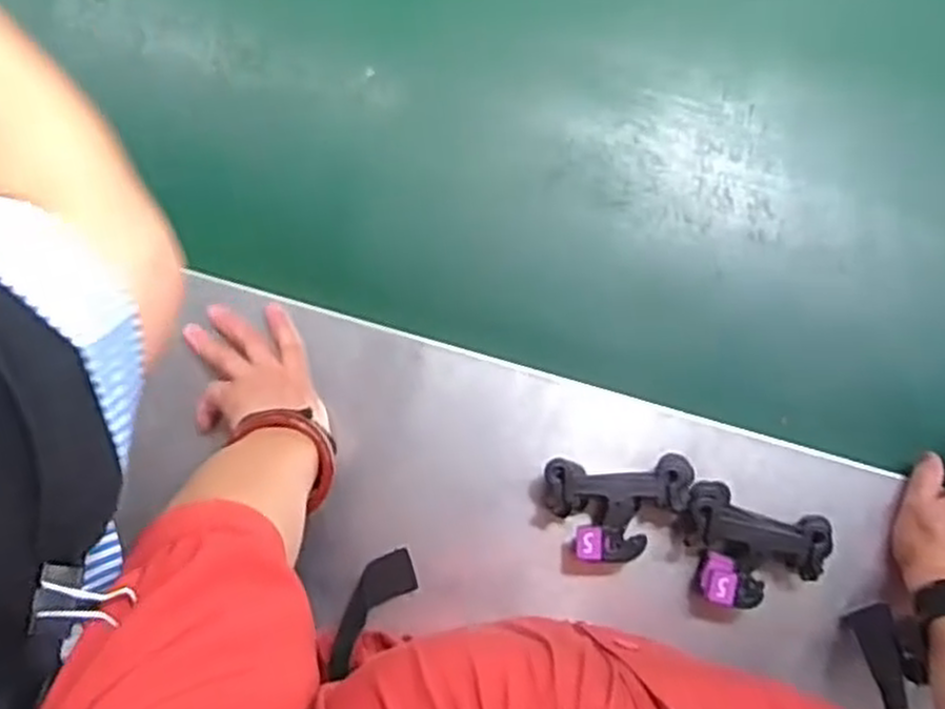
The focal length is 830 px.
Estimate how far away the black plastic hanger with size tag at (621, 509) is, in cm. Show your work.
Edge pixels: (543, 502), (688, 502)
Actual size ~ 10.9 cm
Size in the image = 688 - 543 = 145 px
Distance = focal length * actual size / size in the image = 830 * 10.9 / 145 = 62.4 cm
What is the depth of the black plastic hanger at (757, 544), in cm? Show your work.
Edge pixels: (684, 541), (833, 542)
Actual size ~ 11.2 cm
Size in the image = sqrt((833 - 684)**2 + (542 - 541)**2) = 149 px
Distance = focal length * actual size / size in the image = 830 * 11.2 / 149 = 62.4 cm
